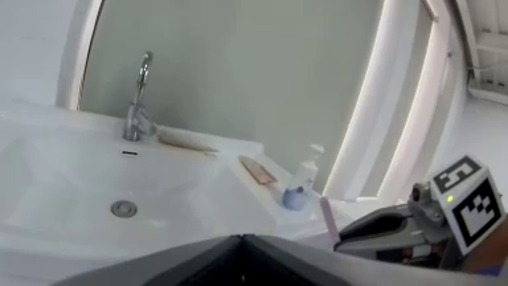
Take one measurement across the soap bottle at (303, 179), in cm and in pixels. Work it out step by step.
True span: about 16.6 cm
Opposite edges: (290, 208), (320, 146)
Span in the image = sqrt((320 - 290)^2 + (208 - 146)^2) = 69 px
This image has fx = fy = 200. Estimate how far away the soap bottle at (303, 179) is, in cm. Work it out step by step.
Depth = focal length * true span / span in the image = 200 * 16.6 / 69 = 48.1 cm
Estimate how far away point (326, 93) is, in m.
1.101
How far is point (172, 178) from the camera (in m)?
0.578
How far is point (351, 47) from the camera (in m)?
1.070
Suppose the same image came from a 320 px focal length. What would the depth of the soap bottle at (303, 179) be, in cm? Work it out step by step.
Depth = focal length * true span / span in the image = 320 * 16.6 / 69 = 77.0 cm
